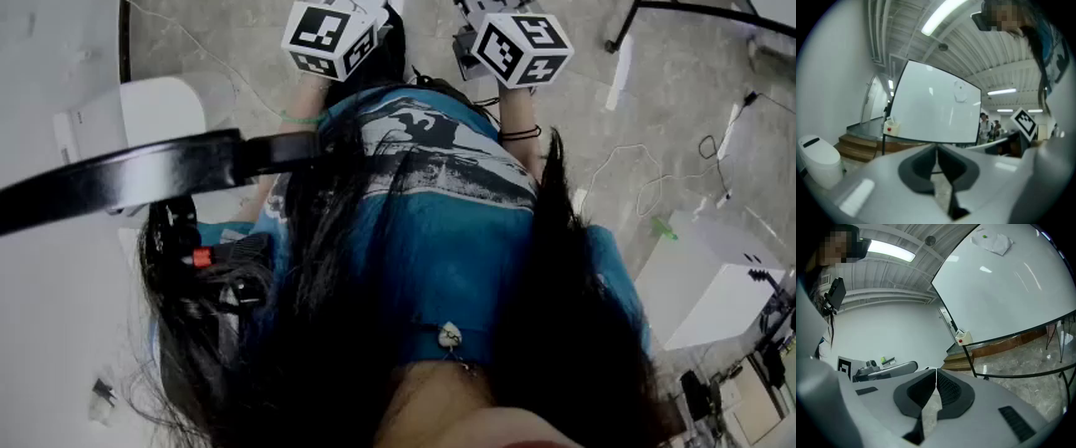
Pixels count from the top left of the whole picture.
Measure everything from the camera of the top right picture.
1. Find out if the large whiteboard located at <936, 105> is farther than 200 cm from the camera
No
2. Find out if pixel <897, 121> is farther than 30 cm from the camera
Yes
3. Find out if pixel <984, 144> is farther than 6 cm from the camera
Yes
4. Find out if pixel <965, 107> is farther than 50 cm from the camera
Yes
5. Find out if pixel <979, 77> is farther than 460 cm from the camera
No
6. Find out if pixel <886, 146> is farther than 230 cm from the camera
No
